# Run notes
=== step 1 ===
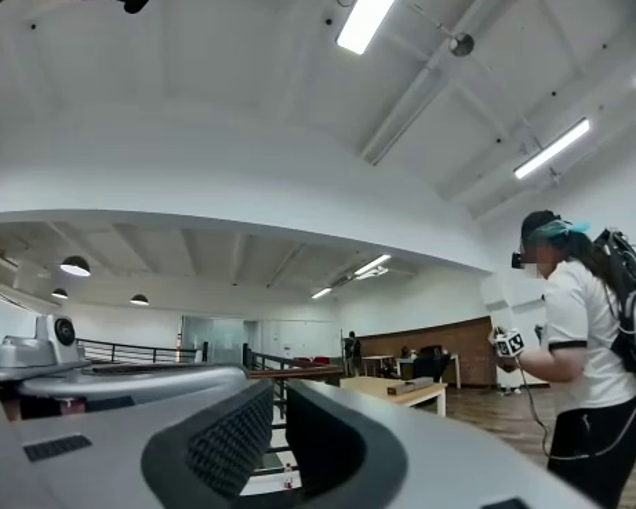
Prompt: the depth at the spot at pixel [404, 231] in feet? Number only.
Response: 8.3

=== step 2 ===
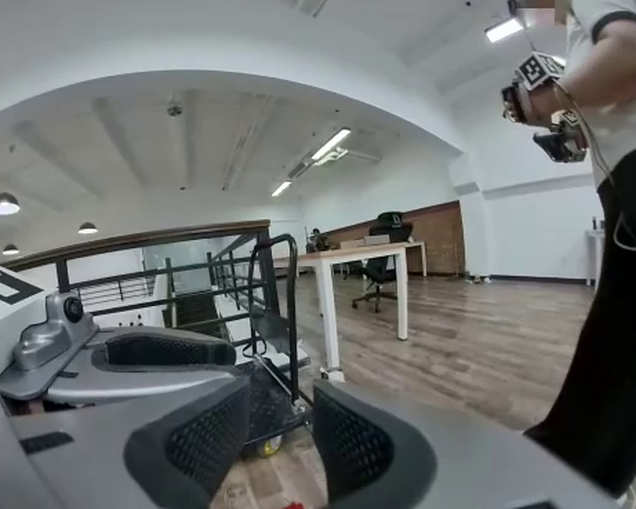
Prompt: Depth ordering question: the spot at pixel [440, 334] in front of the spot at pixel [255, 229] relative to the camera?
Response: no

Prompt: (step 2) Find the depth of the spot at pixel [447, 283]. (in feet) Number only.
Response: 11.1

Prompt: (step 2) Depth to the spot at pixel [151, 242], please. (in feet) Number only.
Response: 3.1

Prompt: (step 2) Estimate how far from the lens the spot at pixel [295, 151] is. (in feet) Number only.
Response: 16.5

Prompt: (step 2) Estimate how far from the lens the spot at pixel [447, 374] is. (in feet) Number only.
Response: 3.4

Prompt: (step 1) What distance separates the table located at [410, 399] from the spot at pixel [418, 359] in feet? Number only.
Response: 3.3

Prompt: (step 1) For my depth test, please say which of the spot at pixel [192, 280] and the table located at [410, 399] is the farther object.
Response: spot at pixel [192, 280]

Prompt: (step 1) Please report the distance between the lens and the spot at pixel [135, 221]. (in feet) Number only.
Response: 4.5

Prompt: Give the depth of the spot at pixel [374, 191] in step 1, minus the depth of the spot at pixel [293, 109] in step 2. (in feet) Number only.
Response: -3.0

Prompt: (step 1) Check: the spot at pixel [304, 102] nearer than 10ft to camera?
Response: yes

